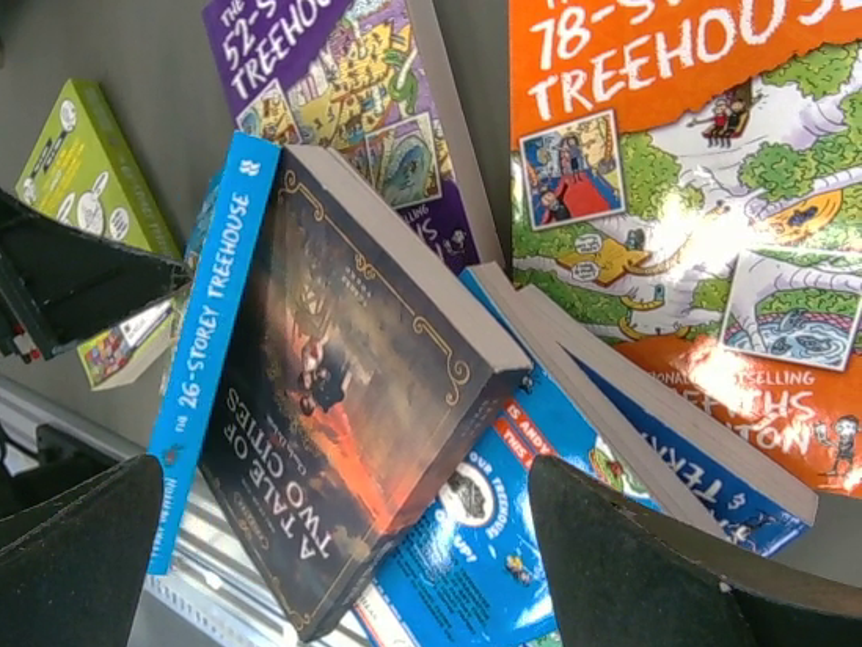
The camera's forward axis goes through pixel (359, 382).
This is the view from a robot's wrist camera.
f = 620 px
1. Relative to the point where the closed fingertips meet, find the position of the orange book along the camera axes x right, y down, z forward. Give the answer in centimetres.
[12.3, -10.9, 7.4]
